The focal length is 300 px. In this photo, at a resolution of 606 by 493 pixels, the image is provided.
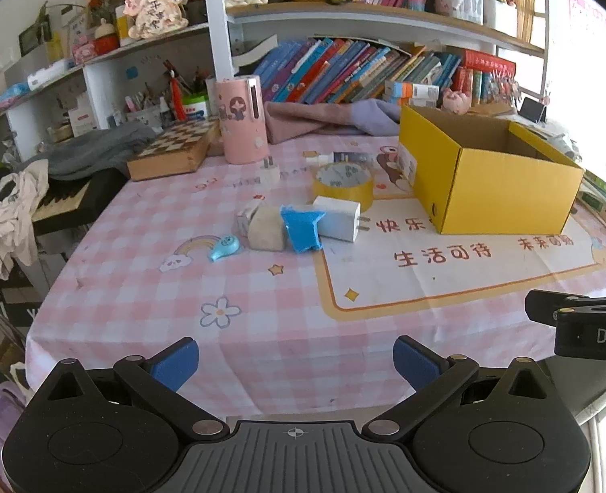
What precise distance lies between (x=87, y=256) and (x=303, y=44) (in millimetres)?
691

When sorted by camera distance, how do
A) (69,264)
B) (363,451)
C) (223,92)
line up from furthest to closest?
(223,92), (69,264), (363,451)

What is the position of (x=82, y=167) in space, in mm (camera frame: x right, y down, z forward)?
(-499, -191, 536)

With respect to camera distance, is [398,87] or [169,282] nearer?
[169,282]

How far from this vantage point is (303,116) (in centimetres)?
64.2

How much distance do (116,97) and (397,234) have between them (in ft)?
3.159

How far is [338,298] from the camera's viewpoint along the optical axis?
28.5 cm

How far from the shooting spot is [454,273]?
30.3cm

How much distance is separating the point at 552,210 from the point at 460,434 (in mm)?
441

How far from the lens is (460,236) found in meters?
0.355

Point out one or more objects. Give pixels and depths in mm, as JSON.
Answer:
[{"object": "small white-and-red carton", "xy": [247, 215], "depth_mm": 351}, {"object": "small white plug", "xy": [267, 174], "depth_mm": 462}, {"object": "light-blue gadget", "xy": [224, 247], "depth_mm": 336}, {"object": "counter", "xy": [255, 323], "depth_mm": 266}]

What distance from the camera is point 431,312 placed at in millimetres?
265

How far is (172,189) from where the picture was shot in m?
0.490

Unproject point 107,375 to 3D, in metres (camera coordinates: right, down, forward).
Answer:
(-0.065, 0.042, 0.077)

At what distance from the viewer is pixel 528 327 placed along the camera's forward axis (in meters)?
0.265

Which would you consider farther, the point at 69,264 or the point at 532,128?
the point at 532,128

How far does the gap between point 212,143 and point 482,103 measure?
756 millimetres

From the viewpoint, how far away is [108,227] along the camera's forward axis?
0.414m
